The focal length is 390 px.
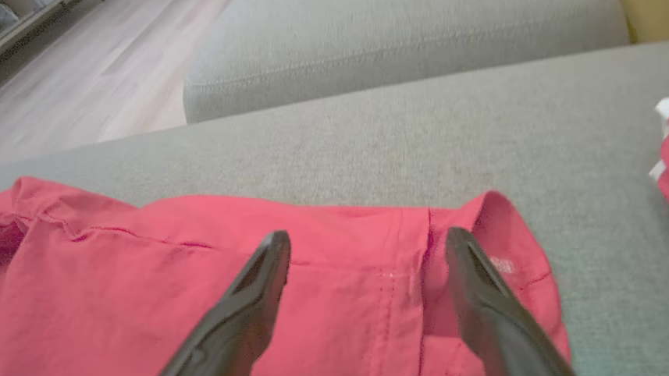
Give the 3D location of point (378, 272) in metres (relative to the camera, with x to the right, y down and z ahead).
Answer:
(0.018, 0.034, 0.151)

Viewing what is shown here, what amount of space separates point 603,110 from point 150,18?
2.26 metres

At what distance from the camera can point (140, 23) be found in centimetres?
200.5

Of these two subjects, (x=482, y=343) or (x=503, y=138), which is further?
(x=503, y=138)

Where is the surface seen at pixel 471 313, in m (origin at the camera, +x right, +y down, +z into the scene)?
(0.030, 0.027, 0.080)

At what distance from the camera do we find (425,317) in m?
0.14

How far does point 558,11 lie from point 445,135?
0.860ft

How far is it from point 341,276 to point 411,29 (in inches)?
13.70

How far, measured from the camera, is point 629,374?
0.12m

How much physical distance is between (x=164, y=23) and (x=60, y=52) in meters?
0.65

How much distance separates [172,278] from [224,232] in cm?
2.8

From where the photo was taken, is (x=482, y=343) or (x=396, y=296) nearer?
(x=482, y=343)

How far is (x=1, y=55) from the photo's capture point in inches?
92.32

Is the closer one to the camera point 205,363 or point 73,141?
point 205,363

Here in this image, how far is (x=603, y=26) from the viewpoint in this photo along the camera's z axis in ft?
1.25

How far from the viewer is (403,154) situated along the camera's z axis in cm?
23.0

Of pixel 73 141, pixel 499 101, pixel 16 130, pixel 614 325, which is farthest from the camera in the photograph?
pixel 16 130

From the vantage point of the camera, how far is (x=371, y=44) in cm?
43.2

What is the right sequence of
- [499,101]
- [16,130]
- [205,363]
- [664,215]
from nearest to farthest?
[205,363] → [664,215] → [499,101] → [16,130]

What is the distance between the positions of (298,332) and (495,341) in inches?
3.57

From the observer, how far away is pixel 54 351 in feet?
0.54

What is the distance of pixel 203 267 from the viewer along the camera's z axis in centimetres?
16.3

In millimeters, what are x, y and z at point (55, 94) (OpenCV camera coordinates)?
(-1152, -384, 1665)
